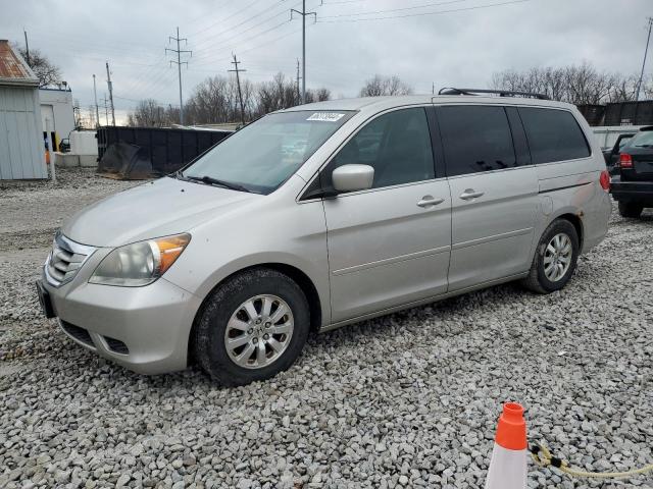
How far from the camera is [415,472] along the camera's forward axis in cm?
254

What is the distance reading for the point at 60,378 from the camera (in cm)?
334

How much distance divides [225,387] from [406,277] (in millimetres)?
1504

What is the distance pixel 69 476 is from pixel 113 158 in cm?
1600

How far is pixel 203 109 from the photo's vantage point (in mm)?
76000

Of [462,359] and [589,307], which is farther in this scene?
[589,307]

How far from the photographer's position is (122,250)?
116 inches

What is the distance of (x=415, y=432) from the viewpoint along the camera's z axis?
2.84 metres

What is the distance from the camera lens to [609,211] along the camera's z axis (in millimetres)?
5383

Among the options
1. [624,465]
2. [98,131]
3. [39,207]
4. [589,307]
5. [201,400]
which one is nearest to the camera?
[624,465]

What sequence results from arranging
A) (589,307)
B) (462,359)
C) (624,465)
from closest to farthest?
(624,465) → (462,359) → (589,307)

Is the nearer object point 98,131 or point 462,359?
point 462,359

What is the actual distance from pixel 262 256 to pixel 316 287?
478 millimetres

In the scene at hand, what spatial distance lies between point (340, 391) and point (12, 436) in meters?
1.82

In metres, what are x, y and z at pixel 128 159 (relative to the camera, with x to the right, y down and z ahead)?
(-6.26, -2.69, 16.48)

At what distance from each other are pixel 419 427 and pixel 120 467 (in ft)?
5.12

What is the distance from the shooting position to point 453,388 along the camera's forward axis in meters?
3.29

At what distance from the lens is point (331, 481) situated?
2.48 metres

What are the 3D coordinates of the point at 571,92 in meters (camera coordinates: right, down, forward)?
(31.39, -19.52, 66.81)

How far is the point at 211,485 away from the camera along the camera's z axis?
96.0 inches

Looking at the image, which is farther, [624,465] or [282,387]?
[282,387]

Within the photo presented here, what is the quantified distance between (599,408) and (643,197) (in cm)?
716

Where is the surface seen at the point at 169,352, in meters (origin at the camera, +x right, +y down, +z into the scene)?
(-0.89, 0.62, 2.97)
